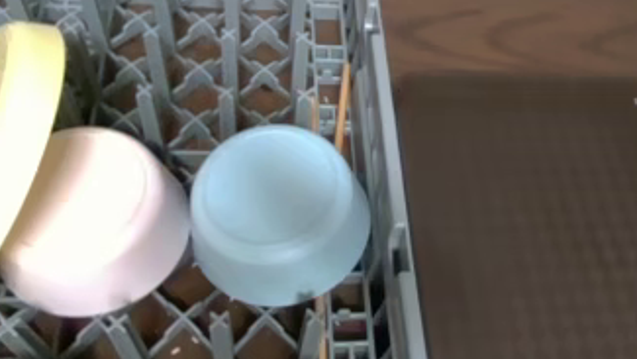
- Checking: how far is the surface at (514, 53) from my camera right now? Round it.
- Approximately 60 cm.
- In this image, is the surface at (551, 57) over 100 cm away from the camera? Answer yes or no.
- No.
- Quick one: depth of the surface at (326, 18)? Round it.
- Approximately 58 cm.
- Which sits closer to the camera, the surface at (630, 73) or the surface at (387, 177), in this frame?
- The surface at (387, 177).
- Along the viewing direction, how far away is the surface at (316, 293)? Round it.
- Approximately 39 cm.
